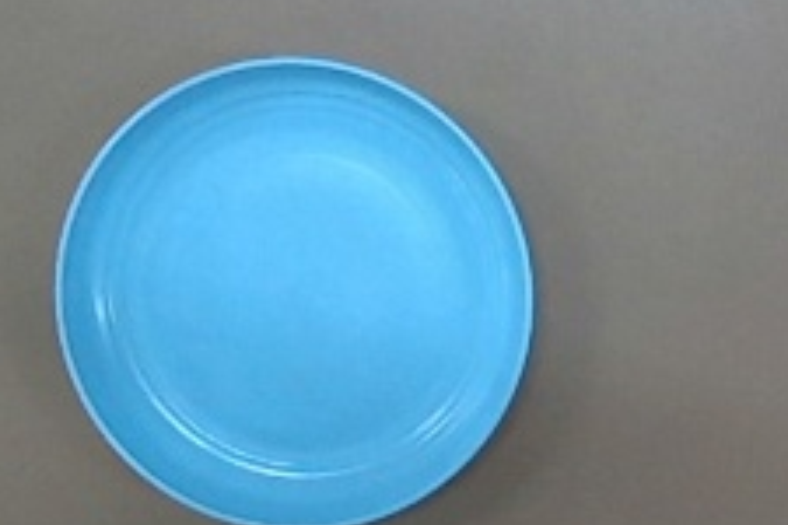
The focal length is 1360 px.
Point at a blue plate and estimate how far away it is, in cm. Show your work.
Pixel: (292, 271)
Opposite edges: (57, 295), (530, 295)
Size in the image = 530 − 57 = 473 px
Physical size ≈ 19.7 cm
Distance = focal length × physical size / size in the image = 1360 × 19.7 / 473 = 56.6 cm
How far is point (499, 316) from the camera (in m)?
0.57
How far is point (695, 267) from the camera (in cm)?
58.0
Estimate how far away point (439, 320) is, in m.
0.58
